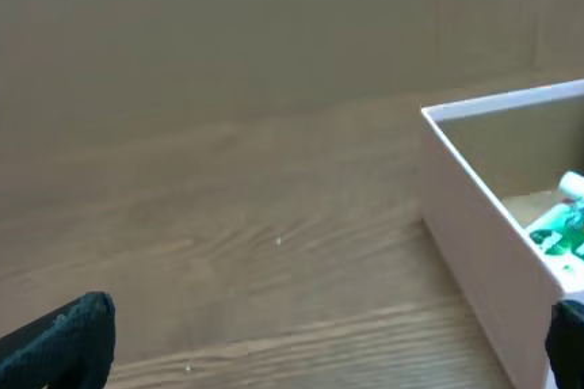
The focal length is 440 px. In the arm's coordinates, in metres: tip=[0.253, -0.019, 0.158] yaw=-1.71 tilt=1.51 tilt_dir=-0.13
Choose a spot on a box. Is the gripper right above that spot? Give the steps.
Box: pixel (504, 140)
Spot straight below the gripper: below the image
Offset right in the image ≈ 0.125 m
Offset up in the image ≈ 0.249 m
Image right, in the arm's axes = (cos(yaw), sin(yaw)) = (cos(-1.71), sin(-1.71)) = (-0.139, -0.990)
Image up, in the arm's axes = (-sin(yaw), cos(yaw)) = (0.990, -0.139)
Move = offset right × image right + offset up × image up = 0.125 × (-0.139, -0.990) + 0.249 × (0.990, -0.139) = (0.229, -0.158) m
New position = tip + move = (0.253, -0.019) + (0.229, -0.158) = (0.482, -0.177) m
Distance to move = √(0.229² + (-0.158)²) = 0.278 m
Lined up (within 0.02 m)? 0.278 ≥ 0.02, so no
